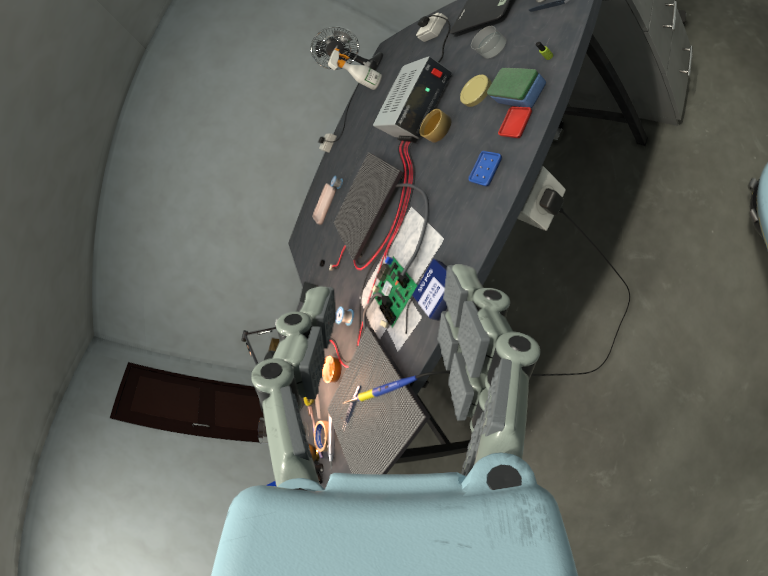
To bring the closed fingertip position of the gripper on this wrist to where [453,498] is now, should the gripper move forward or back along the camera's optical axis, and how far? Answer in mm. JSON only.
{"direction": "back", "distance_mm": 98}

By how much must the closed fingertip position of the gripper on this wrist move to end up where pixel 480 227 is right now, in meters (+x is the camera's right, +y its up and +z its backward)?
(0.147, 0.105, -0.306)

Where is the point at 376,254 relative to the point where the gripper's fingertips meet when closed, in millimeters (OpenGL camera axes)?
(-20, 89, -561)

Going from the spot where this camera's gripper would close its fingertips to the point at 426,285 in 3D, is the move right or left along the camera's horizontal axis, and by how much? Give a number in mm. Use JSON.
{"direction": "right", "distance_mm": 67}

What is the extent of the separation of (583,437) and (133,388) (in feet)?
13.070

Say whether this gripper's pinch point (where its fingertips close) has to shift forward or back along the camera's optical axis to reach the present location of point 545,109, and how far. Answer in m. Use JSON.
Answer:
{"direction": "forward", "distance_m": 0.225}

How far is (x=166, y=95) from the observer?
2.056 metres

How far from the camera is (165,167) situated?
7.860 ft

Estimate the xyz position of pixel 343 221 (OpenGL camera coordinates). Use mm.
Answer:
(-119, 196, -882)

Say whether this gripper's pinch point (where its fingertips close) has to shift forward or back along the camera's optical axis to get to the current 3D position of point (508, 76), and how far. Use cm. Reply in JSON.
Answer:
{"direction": "forward", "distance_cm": 25.9}

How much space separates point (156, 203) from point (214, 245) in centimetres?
82.8

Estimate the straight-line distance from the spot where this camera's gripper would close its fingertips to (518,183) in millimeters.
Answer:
361

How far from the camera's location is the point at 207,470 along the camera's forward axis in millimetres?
2258

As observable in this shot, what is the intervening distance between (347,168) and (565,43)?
843 mm

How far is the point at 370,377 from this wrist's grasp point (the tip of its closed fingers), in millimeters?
456

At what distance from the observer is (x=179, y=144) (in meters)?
2.359

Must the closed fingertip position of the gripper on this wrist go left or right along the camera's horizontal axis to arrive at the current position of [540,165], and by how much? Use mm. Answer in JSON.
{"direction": "right", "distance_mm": 233}

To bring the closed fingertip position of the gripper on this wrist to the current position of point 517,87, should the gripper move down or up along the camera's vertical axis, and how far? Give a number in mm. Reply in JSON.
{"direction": "up", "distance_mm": 333}

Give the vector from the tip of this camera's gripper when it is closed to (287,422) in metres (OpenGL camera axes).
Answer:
(-0.030, -0.027, 0.067)

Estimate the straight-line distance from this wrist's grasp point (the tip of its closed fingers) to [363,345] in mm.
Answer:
490
